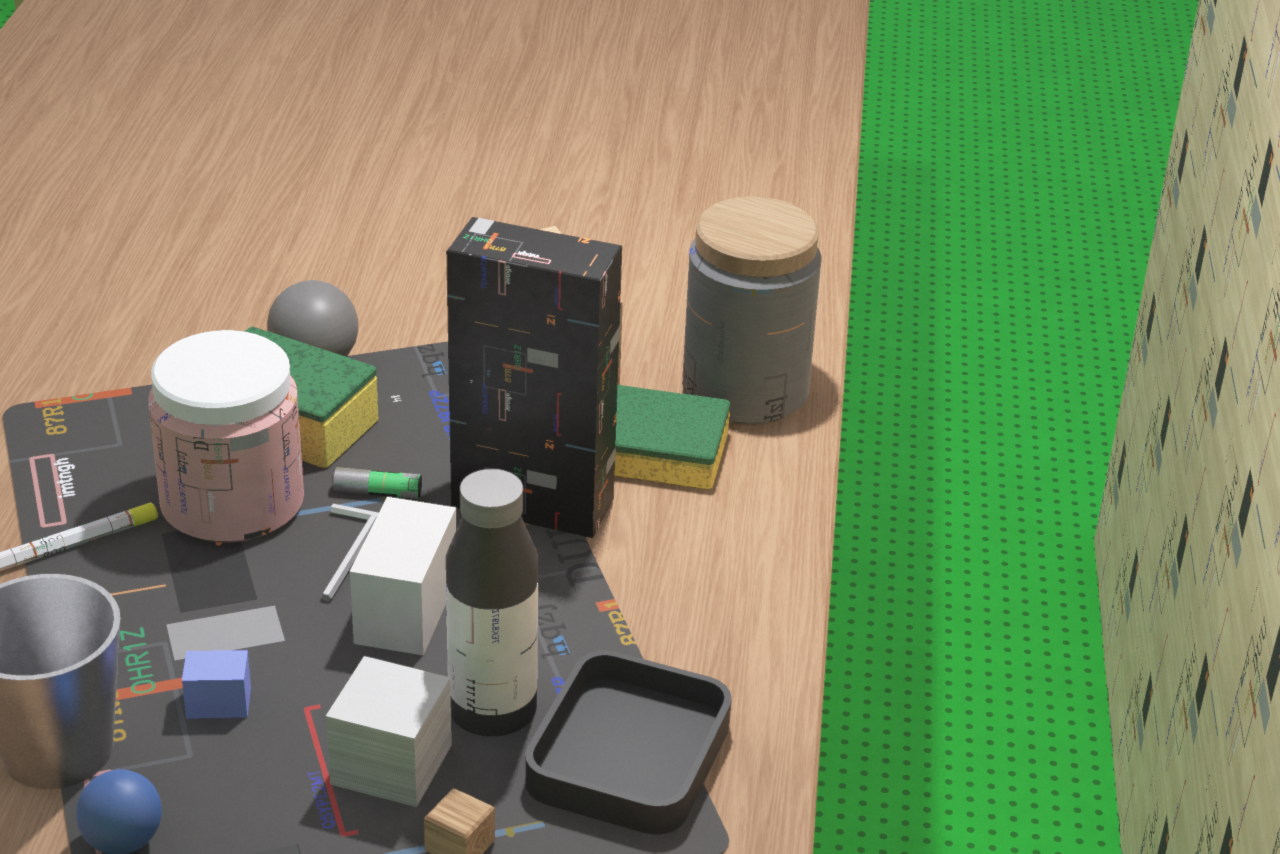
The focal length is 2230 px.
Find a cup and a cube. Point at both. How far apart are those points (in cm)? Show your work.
Cup: at (68, 702), depth ~ 105.8 cm
Cube: at (389, 731), depth ~ 107.1 cm
Gap in the image plane ~ 15.2 cm
Depth gap = 107.1 - 105.8 = 1.3 cm
Total distance = sqrt(gap in the image plane**2 + depth gap**2) = sqrt(15.2**2 + 1.3**2) = 15.3 cm
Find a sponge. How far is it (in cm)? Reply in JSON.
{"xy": [669, 436], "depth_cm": 131.4}
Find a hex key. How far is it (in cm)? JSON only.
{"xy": [353, 549], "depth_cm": 124.7}
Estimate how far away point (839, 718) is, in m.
2.14
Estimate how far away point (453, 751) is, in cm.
112.7
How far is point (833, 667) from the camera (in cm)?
220.3
